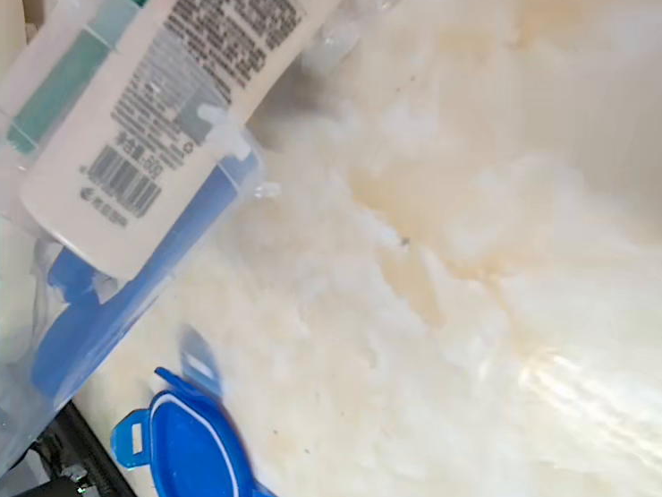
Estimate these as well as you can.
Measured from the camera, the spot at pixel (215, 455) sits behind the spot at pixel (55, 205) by 0.145 m.
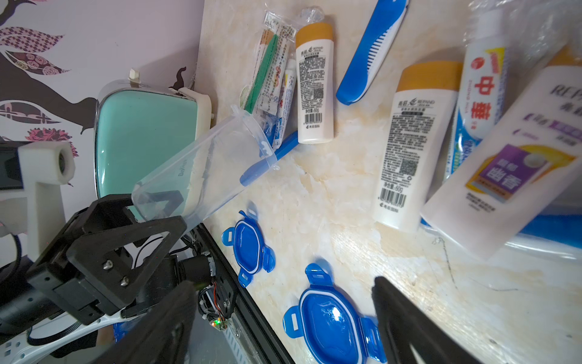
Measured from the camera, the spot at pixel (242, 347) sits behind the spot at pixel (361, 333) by 0.158 m.
